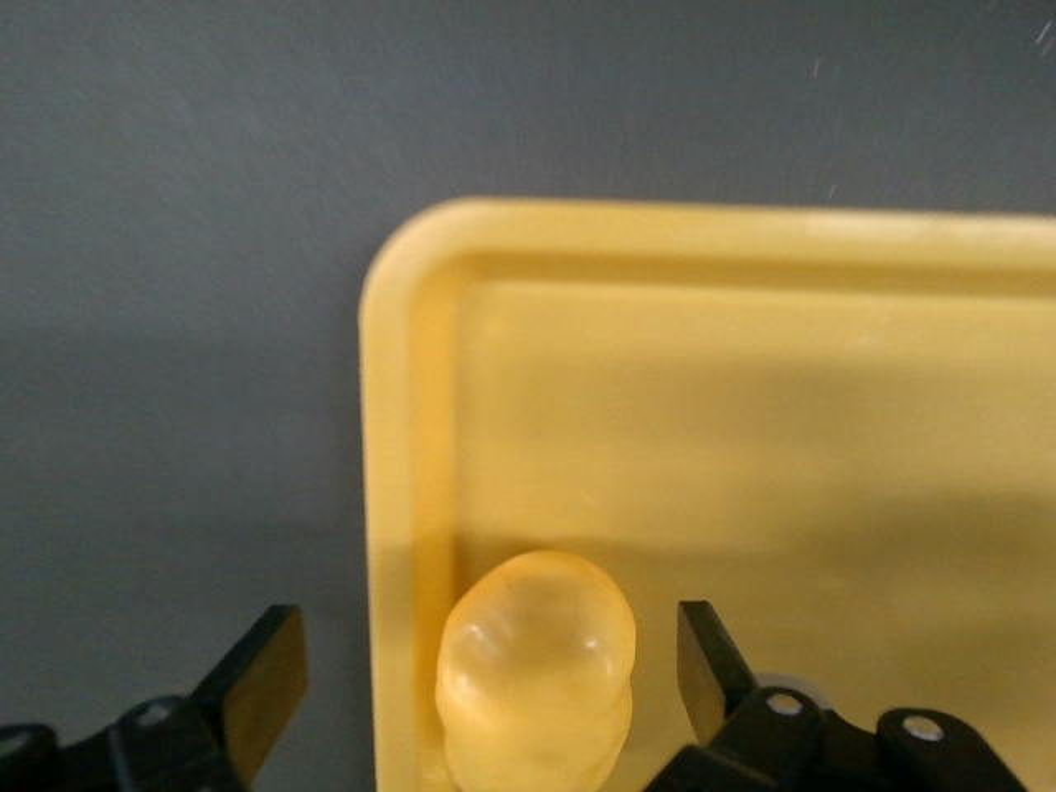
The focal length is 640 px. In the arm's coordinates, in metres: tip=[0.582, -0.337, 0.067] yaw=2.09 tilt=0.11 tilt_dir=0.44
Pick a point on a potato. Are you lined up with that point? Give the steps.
Potato: pixel (532, 669)
Spot straight below the gripper: (501, 577)
Gap right in the picture ≈ 0.010 m
Gap up in the picture ≈ -0.022 m
Picture right, in the arm's axes = (cos(yaw), sin(yaw)) = (cos(2.09), sin(2.09)) = (-0.496, 0.868)
Picture up, in the arm's axes = (-sin(yaw), cos(yaw)) = (-0.868, -0.496)
Move = gap right × picture right + gap up × picture up = 0.010 × (-0.496, 0.868) + (-0.022) × (-0.868, -0.496) = (0.014, 0.020) m
New position = tip + move = (0.582, -0.337) + (0.014, 0.020) = (0.596, -0.317) m
Distance to move = √(0.014² + 0.020²) = 0.024 m
Lined up (within 0.02 m)? 0.024 ≥ 0.02, so no
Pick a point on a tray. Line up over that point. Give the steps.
Tray: pixel (743, 414)
Spot straight below the gripper: (501, 577)
Gap right in the picture ≈ 0.084 m
Gap up in the picture ≈ 0.044 m
Picture right, in the arm's axes = (cos(yaw), sin(yaw)) = (cos(2.09), sin(2.09)) = (-0.496, 0.868)
Picture up, in the arm's axes = (-sin(yaw), cos(yaw)) = (-0.868, -0.496)
Move = gap right × picture right + gap up × picture up = 0.084 × (-0.496, 0.868) + 0.044 × (-0.868, -0.496) = (-0.080, 0.051) m
New position = tip + move = (0.582, -0.337) + (-0.080, 0.051) = (0.502, -0.286) m
Distance to move = √((-0.080)² + 0.051²) = 0.095 m
Lined up before moving (within 0.02 m)? 0.095 ≥ 0.02, so no
